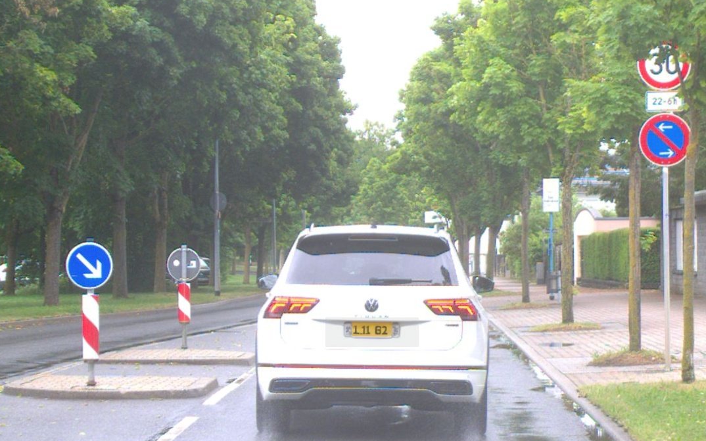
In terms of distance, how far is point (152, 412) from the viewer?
19.1m

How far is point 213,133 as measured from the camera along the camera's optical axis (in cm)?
6837

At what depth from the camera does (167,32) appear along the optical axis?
48313mm

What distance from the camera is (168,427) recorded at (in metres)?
17.7

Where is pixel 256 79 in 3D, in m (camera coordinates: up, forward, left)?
(3.62, 58.27, 2.48)

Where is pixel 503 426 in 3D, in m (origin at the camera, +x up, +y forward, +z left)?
(-1.53, 16.84, -1.13)

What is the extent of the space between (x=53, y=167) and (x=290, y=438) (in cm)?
3530

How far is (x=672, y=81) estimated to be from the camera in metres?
25.5

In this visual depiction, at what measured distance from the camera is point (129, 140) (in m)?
61.8

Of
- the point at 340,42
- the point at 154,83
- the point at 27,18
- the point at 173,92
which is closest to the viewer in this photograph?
the point at 27,18

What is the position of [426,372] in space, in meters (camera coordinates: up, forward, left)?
(-1.10, 16.31, -0.54)

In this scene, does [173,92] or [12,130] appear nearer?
[12,130]

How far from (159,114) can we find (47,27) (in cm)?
1966

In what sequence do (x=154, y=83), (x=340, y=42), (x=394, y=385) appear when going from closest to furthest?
(x=394, y=385), (x=154, y=83), (x=340, y=42)

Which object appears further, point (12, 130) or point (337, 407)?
point (12, 130)

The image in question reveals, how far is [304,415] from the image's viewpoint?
16928mm

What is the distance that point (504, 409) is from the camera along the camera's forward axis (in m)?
16.6

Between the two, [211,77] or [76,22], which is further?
[211,77]

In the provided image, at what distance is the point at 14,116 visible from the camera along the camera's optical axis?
175 ft

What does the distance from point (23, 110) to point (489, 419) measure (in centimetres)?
3547

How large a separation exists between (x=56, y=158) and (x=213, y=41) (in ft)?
14.7

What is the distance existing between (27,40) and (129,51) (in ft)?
25.2

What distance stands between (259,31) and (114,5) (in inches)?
348
